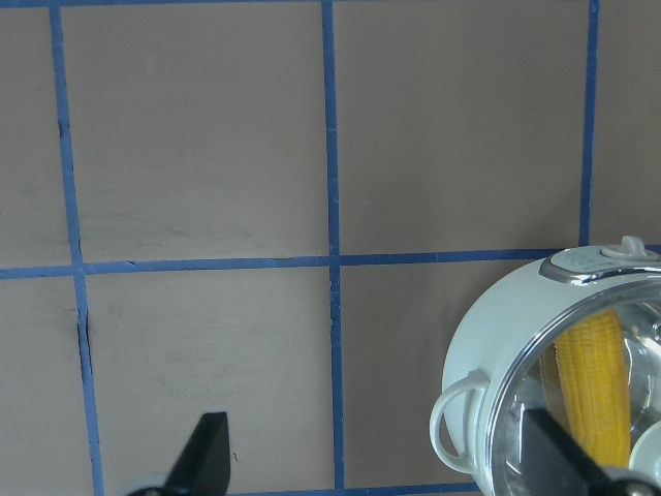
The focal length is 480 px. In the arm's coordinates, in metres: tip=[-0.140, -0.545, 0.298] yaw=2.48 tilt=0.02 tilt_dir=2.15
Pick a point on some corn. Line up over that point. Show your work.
Corn: at (591, 346)
Where the gripper would land: (339, 274)
Gap right in the image ≈ 0.193 m
Gap up in the image ≈ -0.043 m
Image right, in the arm's axes = (cos(yaw), sin(yaw)) = (cos(2.48), sin(2.48)) = (-0.789, 0.614)
Image up, in the arm's axes = (-sin(yaw), cos(yaw)) = (-0.614, -0.789)
Move = gap right * image right + gap up * image up = 0.193 * (-0.789, 0.614) + (-0.043) * (-0.614, -0.789) = (-0.126, 0.152) m
Goal = tip + move = (-0.140, -0.545) + (-0.126, 0.152) = (-0.266, -0.393) m
Length of the move = sqrt((-0.126)^2 + 0.152^2) = 0.197 m
Lined up to begin with (within 0.02 m)? 0.197 >= 0.02, so no
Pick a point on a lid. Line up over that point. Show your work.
Lid: at (589, 369)
Where the gripper would land: (339, 274)
Gap right in the image ≈ 0.195 m
Gap up in the image ≈ -0.063 m
Image right, in the arm's axes = (cos(yaw), sin(yaw)) = (cos(2.48), sin(2.48)) = (-0.789, 0.614)
Image up, in the arm's axes = (-sin(yaw), cos(yaw)) = (-0.614, -0.789)
Move = gap right * image right + gap up * image up = 0.195 * (-0.789, 0.614) + (-0.063) * (-0.614, -0.789) = (-0.115, 0.169) m
Goal = tip + move = (-0.140, -0.545) + (-0.115, 0.169) = (-0.255, -0.376) m
Length of the move = sqrt((-0.115)^2 + 0.169^2) = 0.204 m
Lined up to begin with (within 0.02 m)? 0.204 >= 0.02, so no
